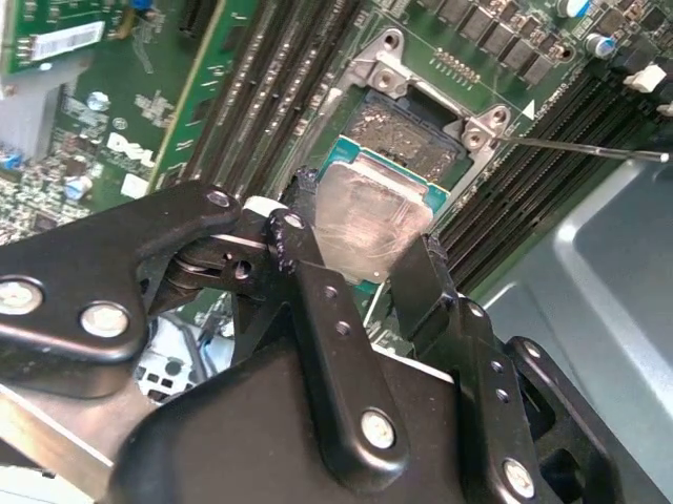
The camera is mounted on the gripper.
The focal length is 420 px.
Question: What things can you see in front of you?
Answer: Circuit board, processor chip, socket, memory slots, metal lever, black gripper

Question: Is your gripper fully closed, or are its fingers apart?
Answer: My gripper's fingers are apart, with the chip between their tips.

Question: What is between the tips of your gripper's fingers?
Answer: A processor chip with a silver metal top

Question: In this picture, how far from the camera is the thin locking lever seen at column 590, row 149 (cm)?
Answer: 13.3 centimetres

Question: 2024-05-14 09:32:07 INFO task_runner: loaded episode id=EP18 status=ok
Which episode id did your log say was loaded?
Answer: The log says episode EP18 was loaded.

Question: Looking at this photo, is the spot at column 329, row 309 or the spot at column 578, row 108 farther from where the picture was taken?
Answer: The spot at column 578, row 108

